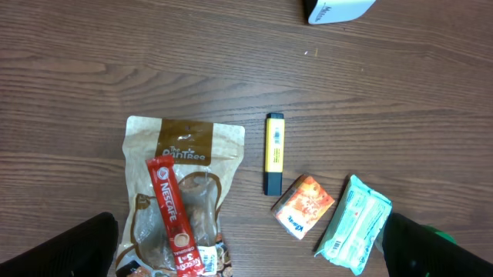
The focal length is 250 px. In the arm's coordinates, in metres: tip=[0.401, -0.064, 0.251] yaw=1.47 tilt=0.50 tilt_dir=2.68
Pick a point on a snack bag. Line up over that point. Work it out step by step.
Snack bag: pixel (202, 145)
Where the gripper would land: (211, 166)
Error right in the picture ≈ -0.011 m
Error up in the picture ≈ 0.027 m
Picture right, in the arm's axes = (cos(yaw), sin(yaw)) = (cos(1.47), sin(1.47)) = (0.101, 0.995)
Picture up, in the arm's axes = (-sin(yaw), cos(yaw)) = (-0.995, 0.101)
Move = error right × picture right + error up × picture up = -0.011 × (0.101, 0.995) + 0.027 × (-0.995, 0.101) = (-0.028, -0.008) m
Target = tip + move = (0.401, -0.064) + (-0.028, -0.008) = (0.373, -0.072) m
Length of the move = √((-0.028)² + (-0.008)²) = 0.029 m
Lined up already (within 0.02 m)? 0.029 ≥ 0.02, so no
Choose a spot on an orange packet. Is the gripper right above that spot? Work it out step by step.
Orange packet: pixel (305, 202)
Where the gripper would land: (211, 166)
Error right in the picture ≈ 0.129 m
Error up in the picture ≈ -0.051 m
Picture right, in the arm's axes = (cos(yaw), sin(yaw)) = (cos(1.47), sin(1.47)) = (0.101, 0.995)
Picture up, in the arm's axes = (-sin(yaw), cos(yaw)) = (-0.995, 0.101)
Move = error right × picture right + error up × picture up = 0.129 × (0.101, 0.995) + (-0.051) × (-0.995, 0.101) = (0.064, 0.123) m
Target = tip + move = (0.401, -0.064) + (0.064, 0.123) = (0.465, 0.059) m
Length of the move = √(0.064² + 0.123²) = 0.139 m
Lined up (within 0.02 m)? 0.139 ≥ 0.02, so no
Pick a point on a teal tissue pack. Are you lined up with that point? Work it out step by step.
Teal tissue pack: pixel (363, 210)
Where the gripper would land: (211, 166)
Error right in the picture ≈ 0.220 m
Error up in the picture ≈ -0.065 m
Picture right, in the arm's axes = (cos(yaw), sin(yaw)) = (cos(1.47), sin(1.47)) = (0.101, 0.995)
Picture up, in the arm's axes = (-sin(yaw), cos(yaw)) = (-0.995, 0.101)
Move = error right × picture right + error up × picture up = 0.220 × (0.101, 0.995) + (-0.065) × (-0.995, 0.101) = (0.087, 0.212) m
Target = tip + move = (0.401, -0.064) + (0.087, 0.212) = (0.488, 0.148) m
Length of the move = √(0.087² + 0.212²) = 0.229 m
Lined up (within 0.02 m)? 0.229 ≥ 0.02, so no
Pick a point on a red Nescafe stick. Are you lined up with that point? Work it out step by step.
Red Nescafe stick: pixel (189, 264)
Where the gripper would land: (211, 166)
Error right in the picture ≈ -0.027 m
Error up in the picture ≈ -0.119 m
Picture right, in the arm's axes = (cos(yaw), sin(yaw)) = (cos(1.47), sin(1.47)) = (0.101, 0.995)
Picture up, in the arm's axes = (-sin(yaw), cos(yaw)) = (-0.995, 0.101)
Move = error right × picture right + error up × picture up = -0.027 × (0.101, 0.995) + (-0.119) × (-0.995, 0.101) = (0.116, -0.039) m
Target = tip + move = (0.401, -0.064) + (0.116, -0.039) = (0.517, -0.103) m
Length of the move = √(0.116² + (-0.039)²) = 0.122 m
Lined up (within 0.02 m)? 0.122 ≥ 0.02, so no
